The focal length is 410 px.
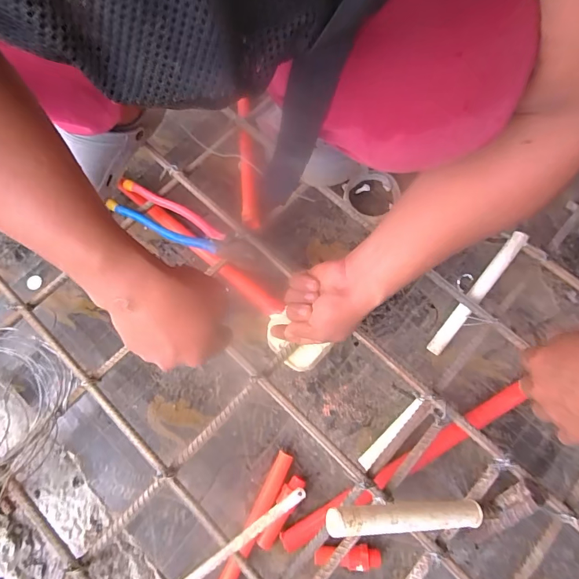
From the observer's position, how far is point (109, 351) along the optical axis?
0.620m

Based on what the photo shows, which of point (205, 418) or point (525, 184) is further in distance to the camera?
point (205, 418)

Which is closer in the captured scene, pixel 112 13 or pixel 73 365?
pixel 112 13

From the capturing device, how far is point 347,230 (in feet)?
2.207

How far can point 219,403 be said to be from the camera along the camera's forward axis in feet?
1.933

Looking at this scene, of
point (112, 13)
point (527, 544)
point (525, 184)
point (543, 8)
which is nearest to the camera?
point (112, 13)

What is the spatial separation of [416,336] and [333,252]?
0.184 m

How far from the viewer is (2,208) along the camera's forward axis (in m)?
0.259

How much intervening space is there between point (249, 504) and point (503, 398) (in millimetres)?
374

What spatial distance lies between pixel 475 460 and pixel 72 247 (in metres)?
0.555

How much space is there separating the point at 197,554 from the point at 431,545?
292 millimetres

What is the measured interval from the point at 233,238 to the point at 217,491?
35.1 cm

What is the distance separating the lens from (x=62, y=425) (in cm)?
58.5

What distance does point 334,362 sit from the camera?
60.5 cm

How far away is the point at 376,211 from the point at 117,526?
1.944 feet

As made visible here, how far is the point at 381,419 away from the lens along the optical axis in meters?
0.579

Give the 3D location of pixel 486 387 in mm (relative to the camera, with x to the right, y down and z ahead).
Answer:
(281, 140, 585)

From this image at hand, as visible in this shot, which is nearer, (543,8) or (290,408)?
(543,8)

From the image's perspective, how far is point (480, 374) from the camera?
1.943ft

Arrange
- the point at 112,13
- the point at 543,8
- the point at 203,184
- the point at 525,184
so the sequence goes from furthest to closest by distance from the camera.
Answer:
the point at 203,184
the point at 525,184
the point at 543,8
the point at 112,13

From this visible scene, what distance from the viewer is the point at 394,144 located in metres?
0.262

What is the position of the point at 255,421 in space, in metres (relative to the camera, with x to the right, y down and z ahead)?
(-0.049, 0.190, 0.586)

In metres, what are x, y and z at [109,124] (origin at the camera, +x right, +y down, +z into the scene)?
(-0.229, -0.211, 0.521)
